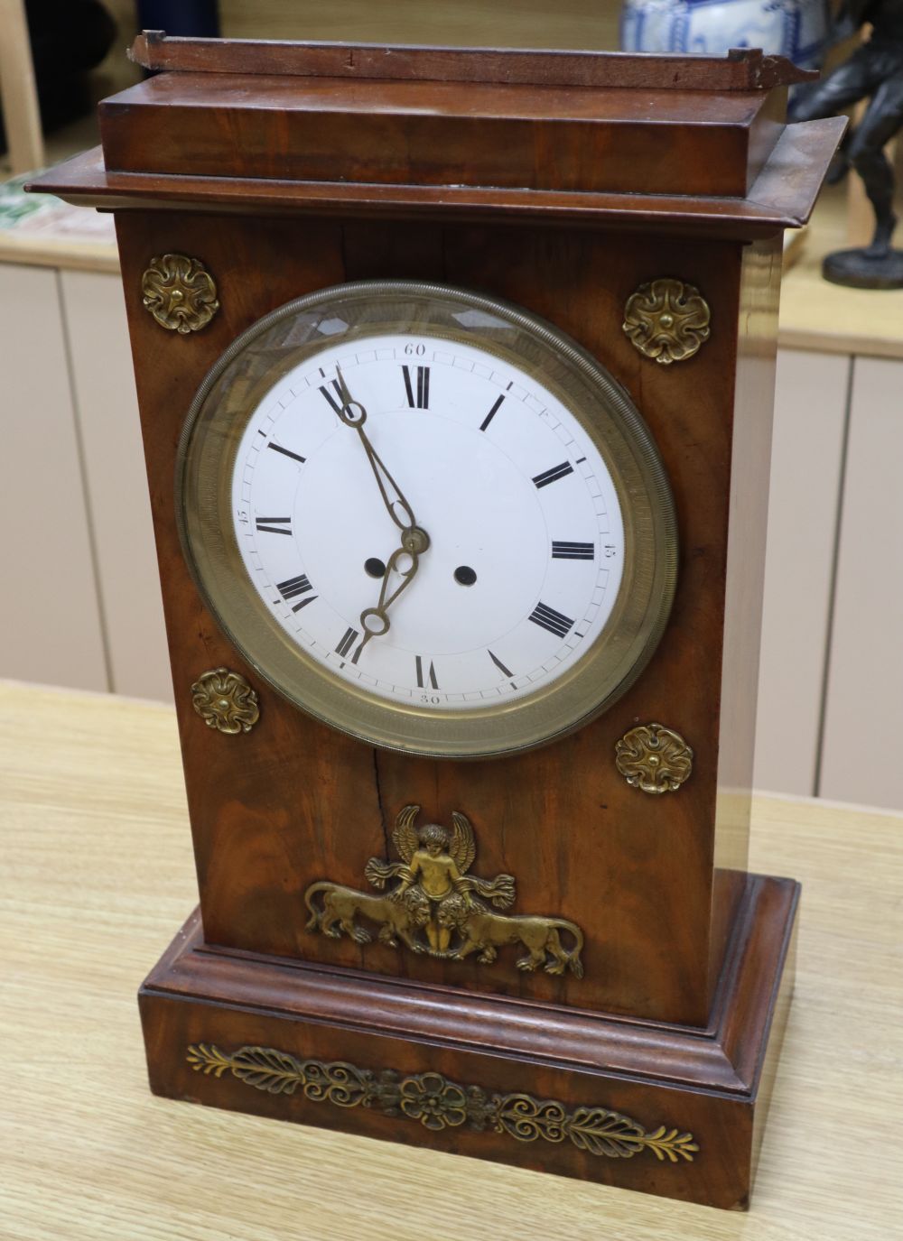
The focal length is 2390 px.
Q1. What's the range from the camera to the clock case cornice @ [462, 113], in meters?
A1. 0.972m

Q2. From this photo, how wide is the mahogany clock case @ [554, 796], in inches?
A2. 10.6in

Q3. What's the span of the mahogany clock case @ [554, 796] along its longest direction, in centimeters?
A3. 50.9cm

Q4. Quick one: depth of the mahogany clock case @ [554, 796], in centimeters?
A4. 109.4cm

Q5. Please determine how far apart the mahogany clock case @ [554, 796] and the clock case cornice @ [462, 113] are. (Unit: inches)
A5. 12.4in

